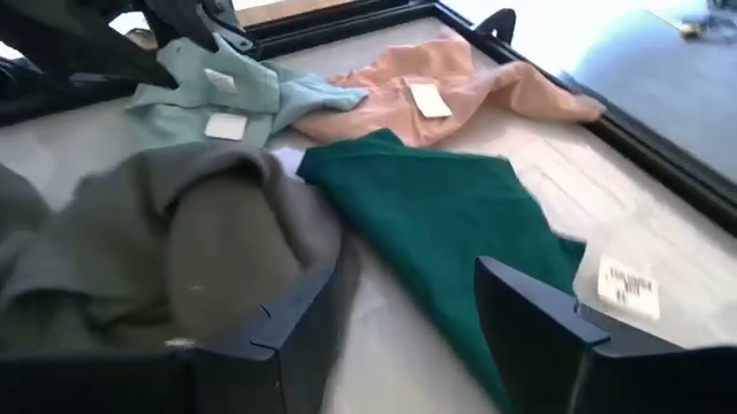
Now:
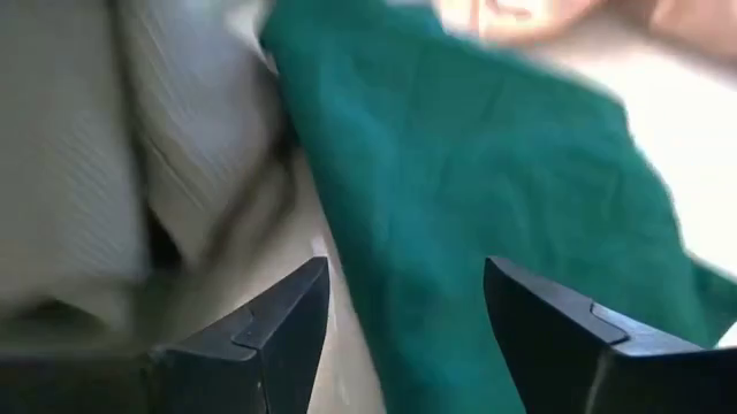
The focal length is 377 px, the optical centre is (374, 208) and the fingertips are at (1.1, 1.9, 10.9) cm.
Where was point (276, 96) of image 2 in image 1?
[336, 209]
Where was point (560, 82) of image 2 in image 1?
[471, 159]
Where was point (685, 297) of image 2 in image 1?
[558, 255]
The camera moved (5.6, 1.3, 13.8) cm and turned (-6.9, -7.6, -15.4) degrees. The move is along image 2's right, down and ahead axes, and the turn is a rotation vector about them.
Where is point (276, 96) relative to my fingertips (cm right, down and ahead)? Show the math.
Same point in image 1: (336, 209)
Lens distortion: small
Corrected for the turn = (336, 209) rotated by (6.9, 7.6, 15.4) degrees = (393, 160)
Disparity in x = 393 − 276 = 117 px
Pixels from centre = 393 − 374 = 19 px
Depth = (focal length × move right − pixels from centre × move ahead) ÷ disparity = (377 × 5.6 − 19 × 13.8) ÷ 117 = (2111.2 − 262.2) ÷ 117 = 1849 ÷ 117 = 15.8 cm
Right of the camera = (x − centre x) × depth ÷ focal length = (276 − 374) × 15.8 ÷ 377 = -4.1 cm
Down from the camera = (y − centre y) × depth ÷ focal length = (96 − 208) × 15.8 ÷ 377 = -4.7 cm
From the fingertips = (right, down, depth) − fingertips = (-4.1, -4.7, 15.8) − (1.1, 1.9, 10.9) = (-5.2, -6.6, 4.9) cm
Between the fingers? no
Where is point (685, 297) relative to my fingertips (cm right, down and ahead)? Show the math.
Same point in image 1: (558, 255)
Lens distortion: small
Corrected for the turn = (558, 255) rotated by (6.9, 7.6, 15.4) degrees = (606, 268)
Disparity in x = 606 − 685 = -79 px
Pixels from centre = 606 − 374 = 232 px
Depth = (focal length × move right − pixels from centre × move ahead) ÷ disparity = (377 × 5.6 − 232 × 13.8) ÷ (-79) = (2111.2 − 3201.6) ÷ (-79) = -1090.4 ÷ (-79) = 13.8 cm
Right of the camera ≈ 11.6 cm
Down from the camera ≈ 3.3 cm
From the fingertips = (right, down, depth) − fingertips = (11.6, 3.3, 13.8) − (1.1, 1.9, 10.9) = (10.5, 1.4, 2.9) cm
Between the fingers? no
